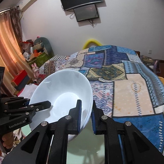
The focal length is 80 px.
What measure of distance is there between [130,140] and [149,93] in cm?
31.3

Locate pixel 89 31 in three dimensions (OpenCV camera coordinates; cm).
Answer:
(12.9, -94.2, 123.8)

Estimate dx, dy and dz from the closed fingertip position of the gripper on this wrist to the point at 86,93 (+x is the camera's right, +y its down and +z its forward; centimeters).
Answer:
(0.2, -1.9, 0.2)

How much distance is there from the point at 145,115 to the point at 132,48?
4.955ft

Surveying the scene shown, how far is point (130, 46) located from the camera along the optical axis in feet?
3.903

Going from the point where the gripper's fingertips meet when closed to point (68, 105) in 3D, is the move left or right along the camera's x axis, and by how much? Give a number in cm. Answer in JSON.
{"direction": "left", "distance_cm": 3.5}

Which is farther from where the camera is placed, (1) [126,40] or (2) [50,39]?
(2) [50,39]

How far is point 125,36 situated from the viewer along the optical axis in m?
1.097

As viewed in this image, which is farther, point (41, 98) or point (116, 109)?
point (116, 109)

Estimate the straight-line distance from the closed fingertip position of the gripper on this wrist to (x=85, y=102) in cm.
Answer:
0.8

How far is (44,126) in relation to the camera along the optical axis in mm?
63

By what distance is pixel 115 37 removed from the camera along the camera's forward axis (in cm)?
118.0

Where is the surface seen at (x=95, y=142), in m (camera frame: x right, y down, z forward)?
(0.039, 0.180, 0.176)

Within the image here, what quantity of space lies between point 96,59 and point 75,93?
0.560 meters

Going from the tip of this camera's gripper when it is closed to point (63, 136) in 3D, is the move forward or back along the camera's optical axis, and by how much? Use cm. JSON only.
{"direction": "back", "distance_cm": 7.5}

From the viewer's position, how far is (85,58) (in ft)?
2.446

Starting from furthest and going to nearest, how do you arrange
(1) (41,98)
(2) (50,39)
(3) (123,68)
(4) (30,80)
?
(2) (50,39), (4) (30,80), (3) (123,68), (1) (41,98)

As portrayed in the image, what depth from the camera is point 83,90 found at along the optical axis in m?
0.143

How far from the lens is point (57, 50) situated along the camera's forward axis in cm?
166.7

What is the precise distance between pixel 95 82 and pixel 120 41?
130.5cm

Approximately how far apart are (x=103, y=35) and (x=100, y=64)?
39.88 inches

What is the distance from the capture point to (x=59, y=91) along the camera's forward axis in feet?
0.597

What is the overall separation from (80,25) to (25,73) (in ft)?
4.113

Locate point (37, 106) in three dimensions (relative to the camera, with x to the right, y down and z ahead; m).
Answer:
(-0.092, 0.049, 0.136)

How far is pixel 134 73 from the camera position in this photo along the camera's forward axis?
400 millimetres

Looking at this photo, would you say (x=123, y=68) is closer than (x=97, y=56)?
Yes

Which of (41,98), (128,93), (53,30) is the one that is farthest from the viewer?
(53,30)
